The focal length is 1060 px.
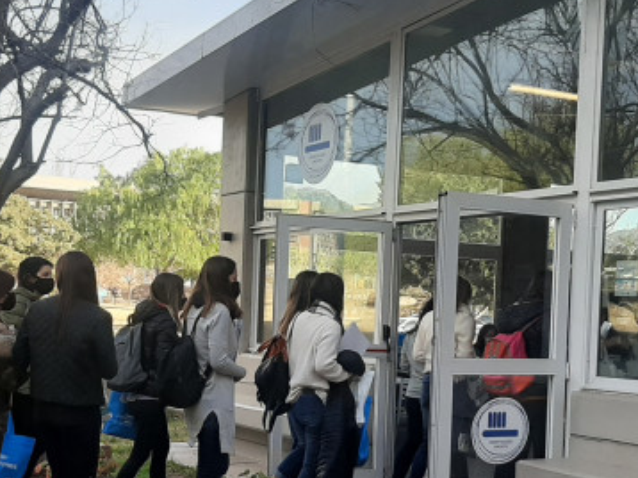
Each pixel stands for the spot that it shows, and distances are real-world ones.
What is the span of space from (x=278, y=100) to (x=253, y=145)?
68cm

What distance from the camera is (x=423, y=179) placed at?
922cm

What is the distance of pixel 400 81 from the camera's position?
969 centimetres

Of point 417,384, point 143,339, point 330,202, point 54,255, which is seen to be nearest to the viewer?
point 143,339

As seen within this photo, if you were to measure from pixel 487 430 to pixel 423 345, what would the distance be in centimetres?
105

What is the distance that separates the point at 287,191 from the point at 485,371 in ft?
18.2

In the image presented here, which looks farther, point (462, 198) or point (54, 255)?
point (54, 255)

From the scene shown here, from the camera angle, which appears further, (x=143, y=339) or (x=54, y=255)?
(x=54, y=255)

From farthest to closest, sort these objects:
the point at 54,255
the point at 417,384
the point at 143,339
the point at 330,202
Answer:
the point at 54,255
the point at 330,202
the point at 417,384
the point at 143,339

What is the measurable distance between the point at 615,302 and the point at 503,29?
8.18ft

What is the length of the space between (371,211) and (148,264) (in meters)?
50.4

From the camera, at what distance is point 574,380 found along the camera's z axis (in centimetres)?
712

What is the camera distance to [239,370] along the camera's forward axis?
6.89m

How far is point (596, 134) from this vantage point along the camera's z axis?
7223 mm

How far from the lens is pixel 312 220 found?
910 cm

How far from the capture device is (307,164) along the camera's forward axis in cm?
1147

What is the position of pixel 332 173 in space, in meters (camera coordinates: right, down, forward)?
(0.13, -0.65, 10.85)

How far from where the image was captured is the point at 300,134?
11.8 m

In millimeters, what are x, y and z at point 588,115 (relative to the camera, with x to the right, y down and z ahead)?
(1813, -823, 7266)

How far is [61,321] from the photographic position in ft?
18.2

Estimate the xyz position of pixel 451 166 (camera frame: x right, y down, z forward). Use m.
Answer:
(1.09, -0.58, 8.82)

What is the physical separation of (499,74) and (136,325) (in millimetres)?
3557

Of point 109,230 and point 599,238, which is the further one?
point 109,230
